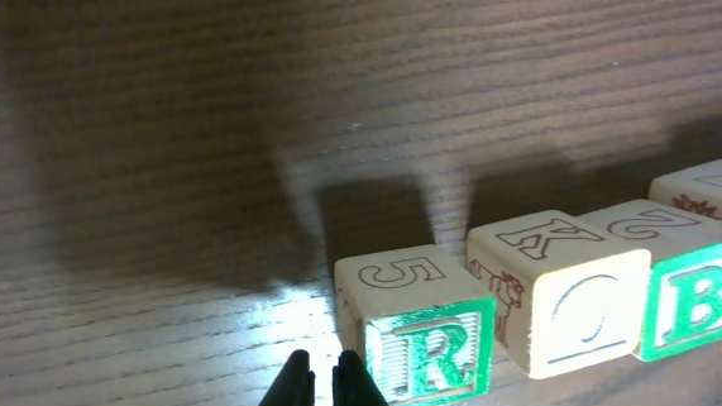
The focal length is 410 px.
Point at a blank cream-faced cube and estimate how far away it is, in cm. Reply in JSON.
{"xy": [563, 273], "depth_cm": 9.1}
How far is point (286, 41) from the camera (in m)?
0.09
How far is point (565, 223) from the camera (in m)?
0.11
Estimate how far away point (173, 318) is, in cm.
10.9
